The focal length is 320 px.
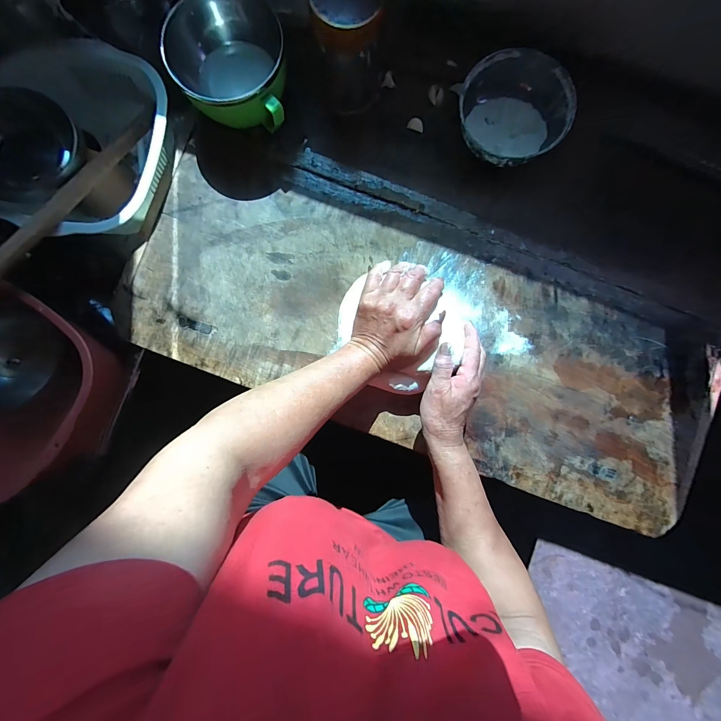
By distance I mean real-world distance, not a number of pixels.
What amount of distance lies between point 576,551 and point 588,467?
76.2 cm

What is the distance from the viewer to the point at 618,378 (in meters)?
0.440

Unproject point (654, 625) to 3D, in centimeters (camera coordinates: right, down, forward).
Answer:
(87.3, 78.9, 94.8)

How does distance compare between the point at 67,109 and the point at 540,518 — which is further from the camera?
the point at 540,518

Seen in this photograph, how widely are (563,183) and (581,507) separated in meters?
0.473

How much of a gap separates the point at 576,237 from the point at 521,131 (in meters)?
0.171

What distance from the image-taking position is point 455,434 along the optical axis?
350mm

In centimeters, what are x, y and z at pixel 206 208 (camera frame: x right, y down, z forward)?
(-21.8, -21.6, 45.2)

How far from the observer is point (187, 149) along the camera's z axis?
0.458 meters

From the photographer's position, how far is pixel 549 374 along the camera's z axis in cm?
43.7

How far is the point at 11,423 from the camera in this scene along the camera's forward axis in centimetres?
48.5

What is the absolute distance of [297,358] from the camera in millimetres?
439

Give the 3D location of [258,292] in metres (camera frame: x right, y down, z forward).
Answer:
(-0.143, -0.095, 0.446)

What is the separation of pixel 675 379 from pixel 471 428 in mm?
289

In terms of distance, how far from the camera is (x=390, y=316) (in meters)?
0.350

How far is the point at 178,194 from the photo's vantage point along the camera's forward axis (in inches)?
17.89

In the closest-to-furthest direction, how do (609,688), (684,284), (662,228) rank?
(684,284) → (662,228) → (609,688)

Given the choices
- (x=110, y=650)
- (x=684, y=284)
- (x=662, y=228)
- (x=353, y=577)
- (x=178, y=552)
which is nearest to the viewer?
(x=110, y=650)

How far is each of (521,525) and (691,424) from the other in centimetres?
67.5

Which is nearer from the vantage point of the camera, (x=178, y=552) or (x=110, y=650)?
(x=110, y=650)

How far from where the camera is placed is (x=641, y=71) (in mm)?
449

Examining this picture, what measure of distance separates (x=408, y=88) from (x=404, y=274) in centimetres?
30.9
